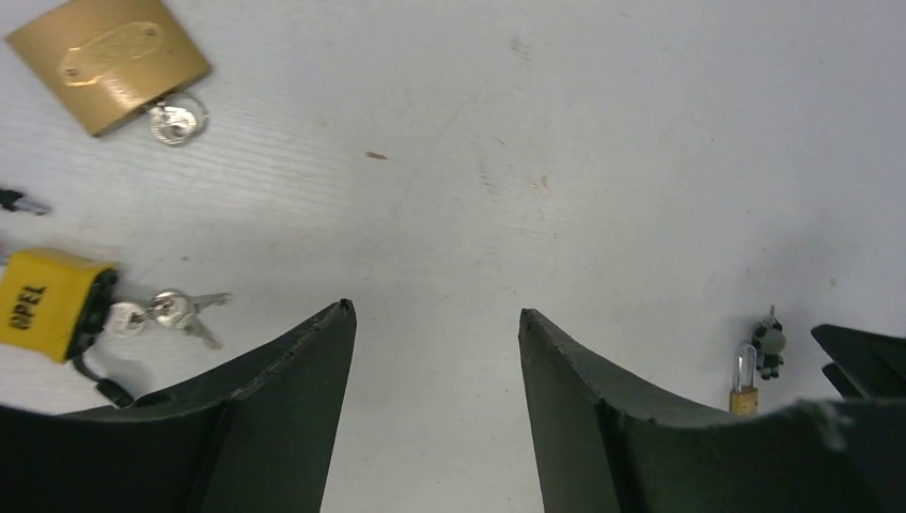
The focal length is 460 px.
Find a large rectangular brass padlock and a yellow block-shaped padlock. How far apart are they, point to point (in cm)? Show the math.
Large rectangular brass padlock: at (107, 60), depth ≈ 21.5 cm
Yellow block-shaped padlock: at (42, 305), depth ≈ 20.7 cm
Difference across the image ≈ 11.7 cm
Depth difference = 21.5 - 20.7 = 0.8 cm
Straight-line distance = √(difference across the image² + depth difference²) = √(11.7² + 0.8²) = 11.7 cm
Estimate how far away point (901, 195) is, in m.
0.545
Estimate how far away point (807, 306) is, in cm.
49.2
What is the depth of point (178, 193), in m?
0.248
